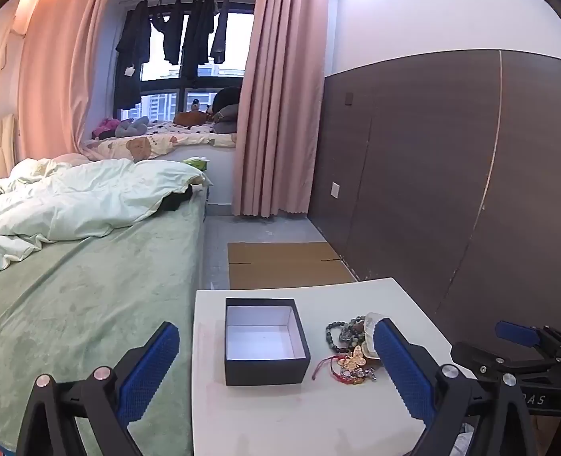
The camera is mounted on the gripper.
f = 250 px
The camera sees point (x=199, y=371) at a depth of 27.8cm.
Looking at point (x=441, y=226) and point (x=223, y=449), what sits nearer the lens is point (x=223, y=449).
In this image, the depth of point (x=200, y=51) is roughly 166.1cm.
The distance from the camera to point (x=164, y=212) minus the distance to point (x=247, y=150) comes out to -87.4cm.
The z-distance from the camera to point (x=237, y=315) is 35.8cm.
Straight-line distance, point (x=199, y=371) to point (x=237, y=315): 10.7cm.
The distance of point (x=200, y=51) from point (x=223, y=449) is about 242.3cm.
